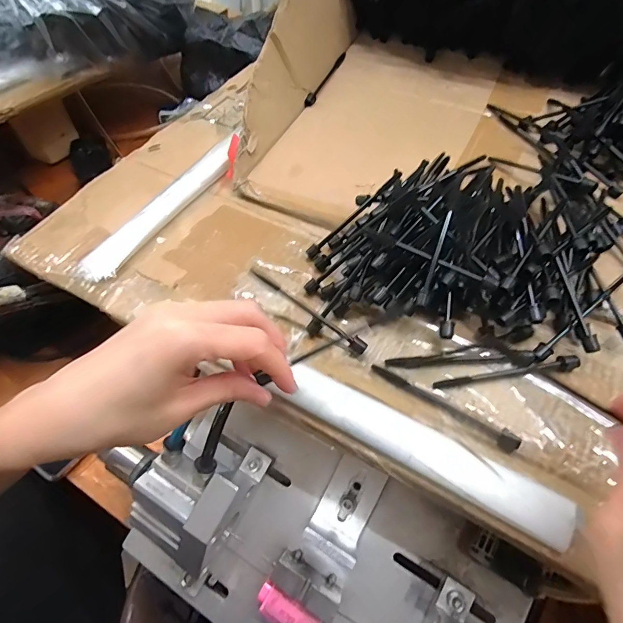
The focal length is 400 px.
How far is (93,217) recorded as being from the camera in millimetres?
376

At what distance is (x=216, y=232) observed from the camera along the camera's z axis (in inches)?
14.33

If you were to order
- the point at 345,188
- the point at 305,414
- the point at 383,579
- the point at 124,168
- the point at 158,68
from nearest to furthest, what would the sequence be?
the point at 305,414, the point at 383,579, the point at 345,188, the point at 124,168, the point at 158,68

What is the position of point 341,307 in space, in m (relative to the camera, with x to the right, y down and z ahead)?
(0.023, -0.003, 0.301)

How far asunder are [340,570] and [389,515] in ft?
0.174

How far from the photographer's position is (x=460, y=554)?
0.949ft

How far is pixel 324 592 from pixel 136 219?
1.101ft

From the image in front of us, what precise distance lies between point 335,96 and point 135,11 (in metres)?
0.315

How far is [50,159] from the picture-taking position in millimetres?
656

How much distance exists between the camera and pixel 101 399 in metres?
0.179

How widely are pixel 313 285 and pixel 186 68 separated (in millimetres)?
544

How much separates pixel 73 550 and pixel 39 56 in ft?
1.946

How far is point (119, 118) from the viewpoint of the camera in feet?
2.604

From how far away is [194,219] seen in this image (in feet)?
1.229

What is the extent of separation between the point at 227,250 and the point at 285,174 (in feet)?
0.332

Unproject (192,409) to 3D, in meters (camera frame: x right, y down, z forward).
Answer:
(-0.062, 0.051, 0.206)

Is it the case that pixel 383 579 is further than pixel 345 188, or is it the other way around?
pixel 345 188

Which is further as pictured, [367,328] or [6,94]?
[6,94]

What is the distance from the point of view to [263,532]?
0.312 meters

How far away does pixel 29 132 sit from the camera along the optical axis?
0.574m

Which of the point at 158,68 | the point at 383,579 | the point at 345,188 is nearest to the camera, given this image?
the point at 383,579

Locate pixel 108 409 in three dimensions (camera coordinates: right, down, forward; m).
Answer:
(-0.092, 0.045, 0.180)

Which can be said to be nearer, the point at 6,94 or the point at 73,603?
the point at 73,603
